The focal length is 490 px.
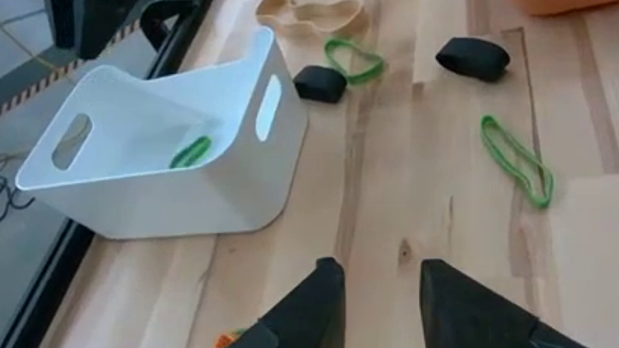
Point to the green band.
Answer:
(191,152)

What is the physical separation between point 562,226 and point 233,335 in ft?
0.671

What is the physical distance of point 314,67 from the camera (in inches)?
16.54

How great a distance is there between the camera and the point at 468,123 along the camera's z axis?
0.339 m

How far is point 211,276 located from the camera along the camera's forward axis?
347 mm

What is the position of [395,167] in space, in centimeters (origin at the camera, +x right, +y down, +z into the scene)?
(6.1, -0.5, 34.1)

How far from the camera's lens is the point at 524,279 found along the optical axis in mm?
255

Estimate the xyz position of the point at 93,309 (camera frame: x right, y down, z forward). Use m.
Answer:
(-0.161, 0.102, 0.372)

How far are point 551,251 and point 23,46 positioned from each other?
3.861 m

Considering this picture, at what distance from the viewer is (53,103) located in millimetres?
2698

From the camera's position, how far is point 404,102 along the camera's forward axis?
0.379 meters

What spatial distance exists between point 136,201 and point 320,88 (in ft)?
0.552

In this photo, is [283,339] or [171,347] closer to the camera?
[283,339]

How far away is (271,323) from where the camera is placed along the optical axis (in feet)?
0.241

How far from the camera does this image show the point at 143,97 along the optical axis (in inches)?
17.77

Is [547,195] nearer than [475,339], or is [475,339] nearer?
[475,339]

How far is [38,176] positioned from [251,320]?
0.205 metres
